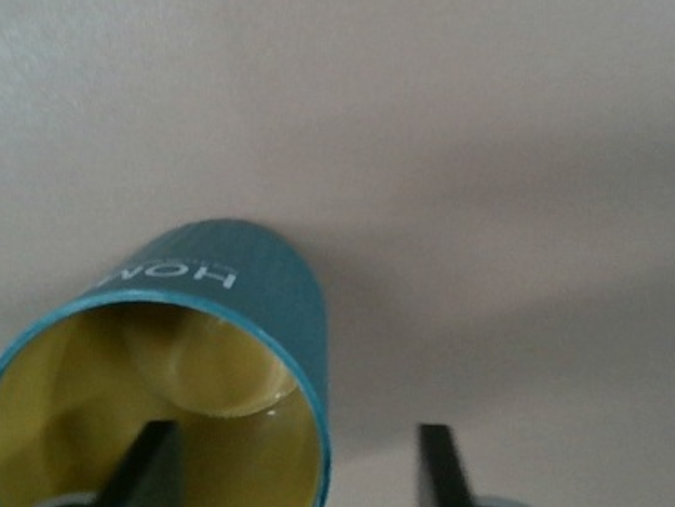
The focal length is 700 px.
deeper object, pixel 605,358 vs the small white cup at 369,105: Not in frame.
pixel of the cup: 216,295
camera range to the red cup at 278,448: Red cup not visible.
